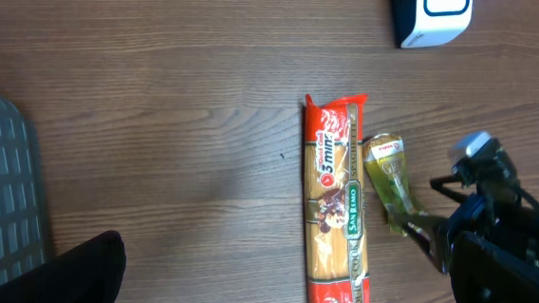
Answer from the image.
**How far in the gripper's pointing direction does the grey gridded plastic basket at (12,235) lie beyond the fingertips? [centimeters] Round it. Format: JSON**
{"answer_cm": 14}

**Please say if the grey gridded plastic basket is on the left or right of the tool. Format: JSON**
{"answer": "left"}

